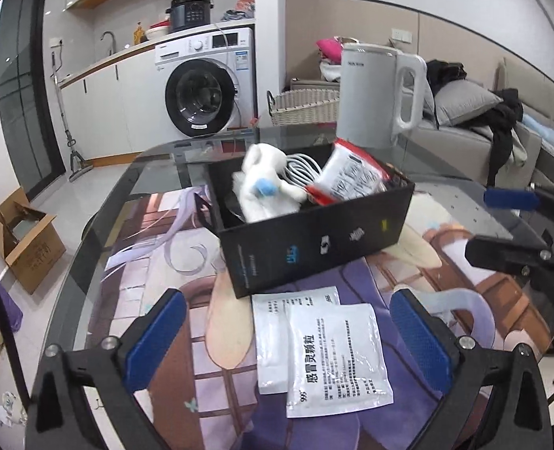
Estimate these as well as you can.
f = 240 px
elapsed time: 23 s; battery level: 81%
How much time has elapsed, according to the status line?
The elapsed time is 23 s.
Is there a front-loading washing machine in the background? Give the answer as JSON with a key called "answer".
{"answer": "yes"}
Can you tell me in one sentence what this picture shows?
A gripper reaches toward two white packets on a glass-topped table with a colourful cartoon-like print, with a black box of small items and a white pitcher behind them and a home interior in the background.
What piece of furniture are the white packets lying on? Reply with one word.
Table
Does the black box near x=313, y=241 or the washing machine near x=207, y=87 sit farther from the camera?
washing machine
